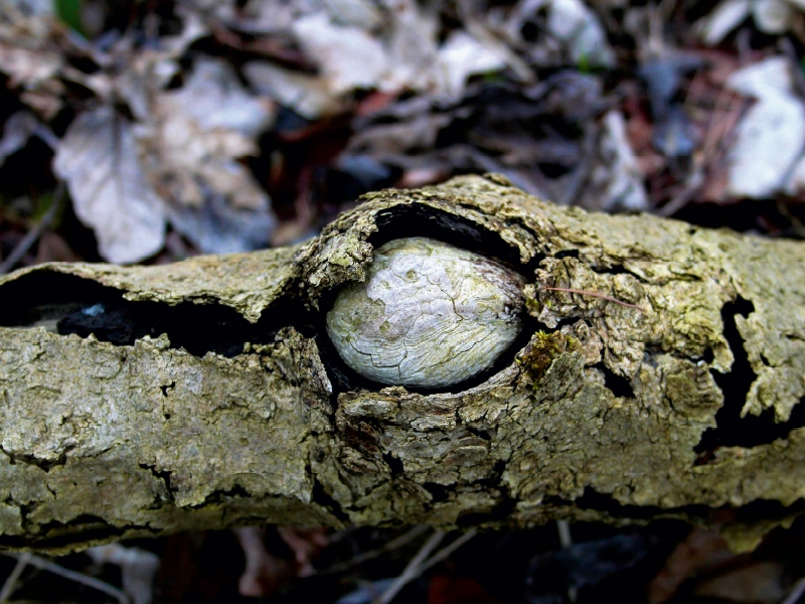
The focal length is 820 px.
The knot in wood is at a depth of 0.154 m.
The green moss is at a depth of 0.154 m.
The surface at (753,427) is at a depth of 0.174 m.
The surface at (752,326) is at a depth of 0.173 m.
